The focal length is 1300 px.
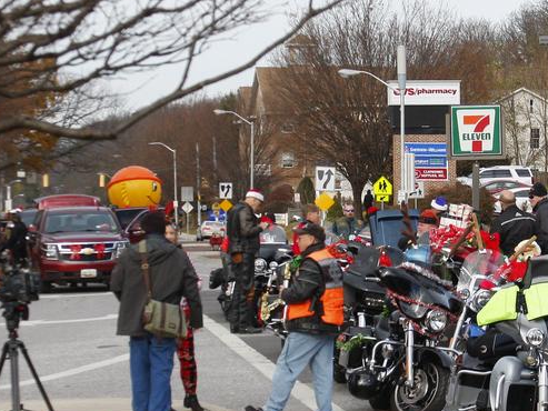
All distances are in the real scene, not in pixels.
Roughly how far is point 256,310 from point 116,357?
3.23 meters

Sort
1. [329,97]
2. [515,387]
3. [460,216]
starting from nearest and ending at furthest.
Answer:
1. [515,387]
2. [460,216]
3. [329,97]

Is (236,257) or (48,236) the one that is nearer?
(236,257)

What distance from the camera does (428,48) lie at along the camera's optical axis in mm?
61872

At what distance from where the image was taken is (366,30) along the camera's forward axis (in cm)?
5898

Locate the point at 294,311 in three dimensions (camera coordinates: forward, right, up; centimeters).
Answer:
(1101, 17, -90)

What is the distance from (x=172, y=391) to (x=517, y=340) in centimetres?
559

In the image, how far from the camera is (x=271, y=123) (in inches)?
2944

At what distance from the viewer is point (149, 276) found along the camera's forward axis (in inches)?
437

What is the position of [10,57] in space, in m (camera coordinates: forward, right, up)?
(5.48, -1.10, 0.62)

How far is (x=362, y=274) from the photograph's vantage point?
12582 millimetres

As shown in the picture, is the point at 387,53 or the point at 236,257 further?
the point at 387,53

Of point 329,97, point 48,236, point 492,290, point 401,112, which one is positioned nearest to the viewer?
point 492,290

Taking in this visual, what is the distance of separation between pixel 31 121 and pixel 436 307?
6.81m

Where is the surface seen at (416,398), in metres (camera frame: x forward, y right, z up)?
(11.57, 1.28, -1.73)

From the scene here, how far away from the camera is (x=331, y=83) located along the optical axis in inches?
2302

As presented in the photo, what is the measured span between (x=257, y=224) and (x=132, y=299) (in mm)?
7855

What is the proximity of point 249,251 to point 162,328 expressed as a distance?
27.1 feet

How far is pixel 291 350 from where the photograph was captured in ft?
36.2

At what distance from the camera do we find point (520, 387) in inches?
355

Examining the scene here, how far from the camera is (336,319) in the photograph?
11.0 meters

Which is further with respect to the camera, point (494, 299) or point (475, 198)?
point (475, 198)

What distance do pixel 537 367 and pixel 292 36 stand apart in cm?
375
